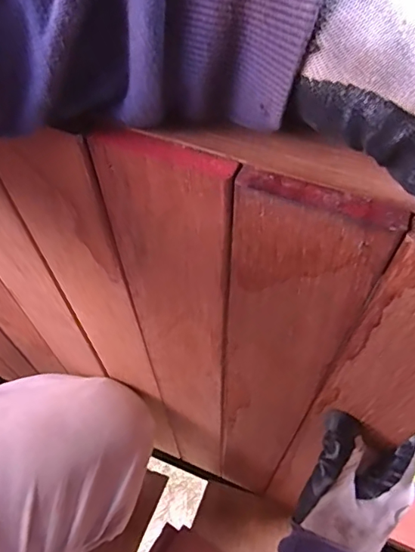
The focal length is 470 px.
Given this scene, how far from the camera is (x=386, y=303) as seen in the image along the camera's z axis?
8.08 inches

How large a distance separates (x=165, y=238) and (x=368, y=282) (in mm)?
100

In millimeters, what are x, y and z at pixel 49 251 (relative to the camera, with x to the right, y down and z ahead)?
(-103, -16, 310)

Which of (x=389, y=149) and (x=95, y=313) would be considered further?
(x=95, y=313)

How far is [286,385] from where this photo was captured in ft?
1.046

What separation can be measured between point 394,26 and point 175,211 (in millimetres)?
111

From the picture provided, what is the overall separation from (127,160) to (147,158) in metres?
0.011

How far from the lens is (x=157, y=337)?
0.348 m

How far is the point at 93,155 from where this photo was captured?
20.9 cm

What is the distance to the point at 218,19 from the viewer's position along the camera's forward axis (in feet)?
0.496

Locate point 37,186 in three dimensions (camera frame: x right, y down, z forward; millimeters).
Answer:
(-88, -46, 247)

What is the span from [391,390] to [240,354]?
96 millimetres

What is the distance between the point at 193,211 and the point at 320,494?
0.757ft

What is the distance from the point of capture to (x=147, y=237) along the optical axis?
242 mm

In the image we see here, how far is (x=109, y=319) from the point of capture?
0.362 metres

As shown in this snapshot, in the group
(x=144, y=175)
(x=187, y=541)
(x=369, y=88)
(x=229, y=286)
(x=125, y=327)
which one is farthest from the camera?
(x=187, y=541)

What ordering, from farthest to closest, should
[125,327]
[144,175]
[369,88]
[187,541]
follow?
[187,541] → [125,327] → [144,175] → [369,88]

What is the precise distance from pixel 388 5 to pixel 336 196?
6.2 cm

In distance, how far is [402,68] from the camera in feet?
0.475

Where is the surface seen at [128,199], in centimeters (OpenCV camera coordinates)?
(-3.7, -3.6, 22.4)

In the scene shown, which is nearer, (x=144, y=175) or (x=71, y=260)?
(x=144, y=175)

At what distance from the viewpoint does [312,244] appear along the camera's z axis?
19.4 cm

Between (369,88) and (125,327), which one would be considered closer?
(369,88)
